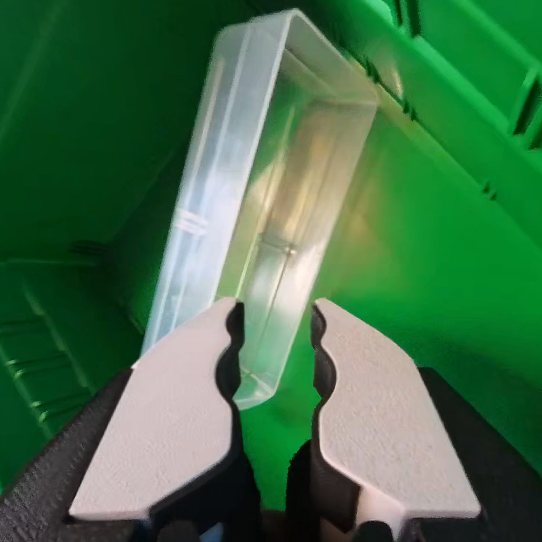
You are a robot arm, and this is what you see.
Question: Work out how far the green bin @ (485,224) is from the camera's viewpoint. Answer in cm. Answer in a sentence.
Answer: Along the camera's viewing axis, the green bin @ (485,224) is 15.1 cm out.

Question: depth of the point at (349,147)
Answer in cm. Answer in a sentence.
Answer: The z-distance from the camera to the point at (349,147) is 17.3 cm.

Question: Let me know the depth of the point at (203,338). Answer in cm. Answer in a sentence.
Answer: The z-distance from the camera to the point at (203,338) is 10.3 cm.

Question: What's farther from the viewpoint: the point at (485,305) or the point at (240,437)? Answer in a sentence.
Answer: Comparing the point at (240,437) and the point at (485,305), the more distant object is the point at (485,305).

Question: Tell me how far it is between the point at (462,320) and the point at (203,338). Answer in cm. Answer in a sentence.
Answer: The actual distance between the point at (462,320) and the point at (203,338) is close to 11.0 cm.

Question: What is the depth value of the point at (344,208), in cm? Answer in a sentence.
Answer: The point at (344,208) has a depth from the camera of 17.8 cm.

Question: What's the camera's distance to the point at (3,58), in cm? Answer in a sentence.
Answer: From the viewpoint of this photo, the point at (3,58) is 15.2 cm away.

